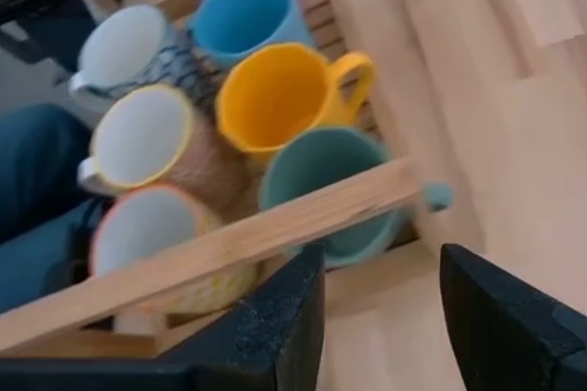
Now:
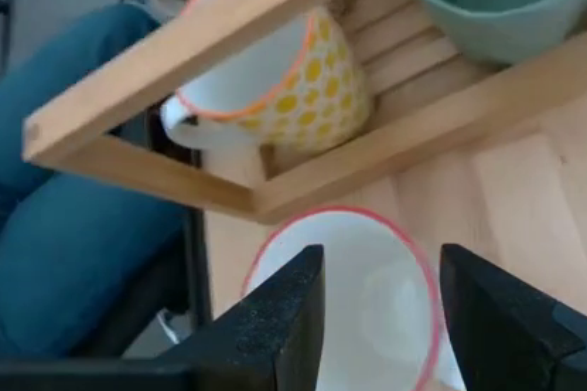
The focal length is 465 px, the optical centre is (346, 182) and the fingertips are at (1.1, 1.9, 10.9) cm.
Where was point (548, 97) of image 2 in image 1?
[377, 285]
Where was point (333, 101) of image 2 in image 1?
[218, 287]
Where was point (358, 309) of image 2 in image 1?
out of view
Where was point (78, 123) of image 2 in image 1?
[23, 339]
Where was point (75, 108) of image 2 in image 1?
[18, 327]
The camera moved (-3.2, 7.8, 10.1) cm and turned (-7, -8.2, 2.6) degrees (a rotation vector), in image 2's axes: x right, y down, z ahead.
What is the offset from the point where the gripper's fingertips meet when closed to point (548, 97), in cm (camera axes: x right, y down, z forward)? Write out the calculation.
Same point in image 1: (377, 285)
Lens distortion: small
Corrected for the turn = (377, 285) rotated by (7, 8.2, -2.6) degrees = (447, 225)
Disparity in y = 225 - 97 = 128 px
Pixels from centre = 225 - 182 = 43 px
Depth = (focal length * move down - pixels from centre * move ahead) / disparity = (465 * 7.8 - 43 * 10.1) / 128 = (3627 - 434.3) / 128 = 3192.7 / 128 = 24.9 cm
Right of the camera = (x - centre x) * depth / focal length = (548 - 346) * 24.9 / 465 = 10.8 cm
Down from the camera = (y - centre y) * depth / focal length = (97 - 182) * 24.9 / 465 = -4.6 cm
Offset = (right, down, depth) - fingertips = (10.8, -4.6, 24.9) - (1.1, 1.9, 10.9) = (9.7, -6.5, 14.0) cm
Between the fingers? no
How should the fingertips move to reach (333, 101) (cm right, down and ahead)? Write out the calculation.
Same point in image 1: (218, 287)
Lens distortion: small
Corrected for the turn = (218, 287) rotated by (7, 8.2, -2.6) degrees = (293, 230)
Disparity in y = 230 - 101 = 129 px
Pixels from centre = 230 - 182 = 48 px
Depth = (focal length * move down - pixels from centre * move ahead) / disparity = (465 * 7.8 - 48 * 10.1) / 129 = (3627 - 484.8) / 129 = 3142.2 / 129 = 24.4 cm
Right of the camera = (x - centre x) * depth / focal length = (333 - 346) * 24.4 / 465 = -0.7 cm
Down from the camera = (y - centre y) * depth / focal length = (101 - 182) * 24.4 / 465 = -4.3 cm
Offset = (right, down, depth) - fingertips = (-0.7, -4.3, 24.4) - (1.1, 1.9, 10.9) = (-1.8, -6.2, 13.5) cm
Between the fingers? no
